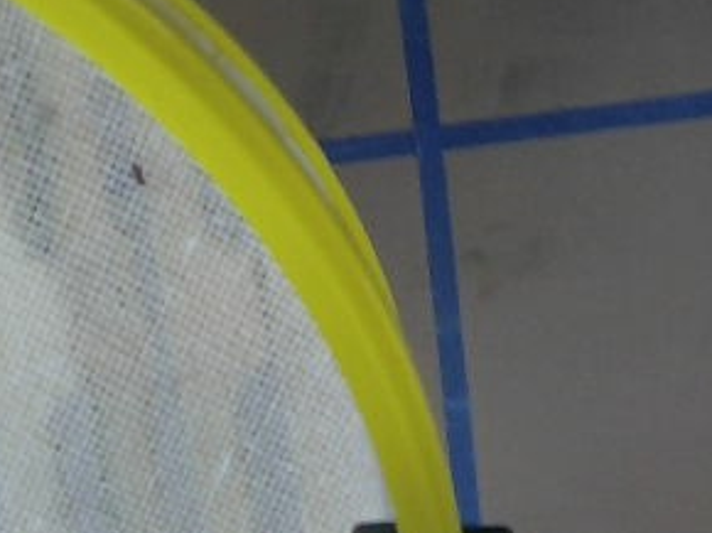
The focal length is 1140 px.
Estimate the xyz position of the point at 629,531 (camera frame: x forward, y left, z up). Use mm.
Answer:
(451, -106, -102)

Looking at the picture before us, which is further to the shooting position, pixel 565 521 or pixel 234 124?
pixel 565 521

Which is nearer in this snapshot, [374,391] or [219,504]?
[374,391]

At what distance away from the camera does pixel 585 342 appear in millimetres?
435

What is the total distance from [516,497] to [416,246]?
0.106 m

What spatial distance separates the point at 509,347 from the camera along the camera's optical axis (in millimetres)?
435

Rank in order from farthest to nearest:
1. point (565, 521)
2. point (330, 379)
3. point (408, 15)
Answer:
1. point (565, 521)
2. point (408, 15)
3. point (330, 379)

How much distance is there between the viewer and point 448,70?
1.355 feet

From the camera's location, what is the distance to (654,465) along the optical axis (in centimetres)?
44.5

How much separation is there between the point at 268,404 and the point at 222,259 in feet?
0.066

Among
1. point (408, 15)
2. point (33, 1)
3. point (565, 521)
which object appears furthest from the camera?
point (565, 521)

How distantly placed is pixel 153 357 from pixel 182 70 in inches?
2.70

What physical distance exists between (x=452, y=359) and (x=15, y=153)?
30.3 cm

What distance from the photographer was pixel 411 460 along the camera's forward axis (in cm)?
10.8

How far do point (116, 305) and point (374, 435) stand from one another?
58mm

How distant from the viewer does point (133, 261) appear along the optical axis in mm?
149

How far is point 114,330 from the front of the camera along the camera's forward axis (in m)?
0.155

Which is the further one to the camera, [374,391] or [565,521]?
[565,521]

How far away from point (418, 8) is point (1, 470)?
0.919 ft

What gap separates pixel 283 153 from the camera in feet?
0.318

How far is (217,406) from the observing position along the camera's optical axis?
0.500 feet

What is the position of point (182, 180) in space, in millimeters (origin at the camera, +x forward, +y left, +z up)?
(140, 21, 11)

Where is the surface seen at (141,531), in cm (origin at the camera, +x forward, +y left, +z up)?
(16.4, 3.0, -3.7)
